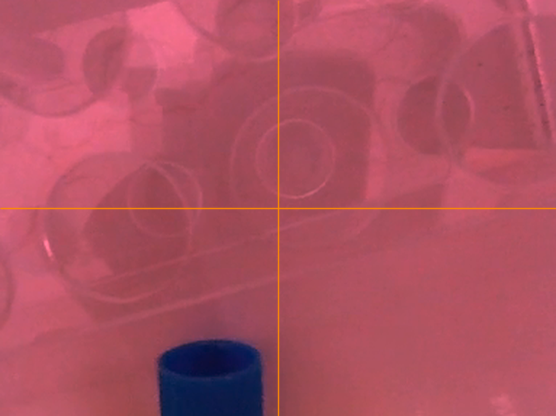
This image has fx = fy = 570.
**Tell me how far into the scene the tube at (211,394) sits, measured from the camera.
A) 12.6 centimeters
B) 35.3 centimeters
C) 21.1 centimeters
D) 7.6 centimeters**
D

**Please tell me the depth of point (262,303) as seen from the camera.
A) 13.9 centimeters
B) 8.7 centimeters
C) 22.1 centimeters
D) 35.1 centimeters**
B

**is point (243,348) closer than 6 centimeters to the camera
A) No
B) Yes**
A

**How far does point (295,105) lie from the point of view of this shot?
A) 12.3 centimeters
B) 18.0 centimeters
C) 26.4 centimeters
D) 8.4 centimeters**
D

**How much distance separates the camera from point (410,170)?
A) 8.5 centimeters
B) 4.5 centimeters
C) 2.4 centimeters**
A

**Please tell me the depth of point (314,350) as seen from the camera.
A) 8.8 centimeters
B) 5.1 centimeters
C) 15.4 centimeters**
A

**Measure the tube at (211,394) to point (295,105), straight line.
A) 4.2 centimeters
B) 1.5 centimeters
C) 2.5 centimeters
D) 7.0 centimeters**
A

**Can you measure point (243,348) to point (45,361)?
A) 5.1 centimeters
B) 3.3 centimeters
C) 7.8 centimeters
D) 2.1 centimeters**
B

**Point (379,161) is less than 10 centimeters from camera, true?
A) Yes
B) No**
A

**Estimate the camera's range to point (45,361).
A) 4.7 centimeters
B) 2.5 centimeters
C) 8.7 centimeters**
C

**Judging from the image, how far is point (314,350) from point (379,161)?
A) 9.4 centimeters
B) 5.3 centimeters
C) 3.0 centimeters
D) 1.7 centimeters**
C

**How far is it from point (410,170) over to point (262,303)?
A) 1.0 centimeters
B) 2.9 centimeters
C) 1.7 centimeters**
B

